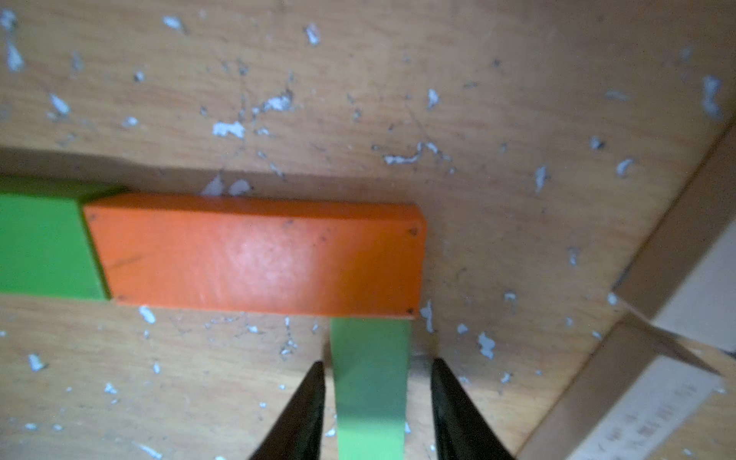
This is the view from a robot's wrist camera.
> How far must the arm move sideways so the gripper is aligned with the orange block at (239,254) (inches)? Count right as positive.
-1.5
> From the hand camera, give the orange block at (239,254)'s vertical offset from the gripper centerline. Use inches. Count up as positive.
2.0
> What is the Euclidean distance from the gripper fingertips to the green block at (369,342) (inches)?
0.9
> I'd like the distance from the camera to the orange block at (239,254). Use inches.
2.7
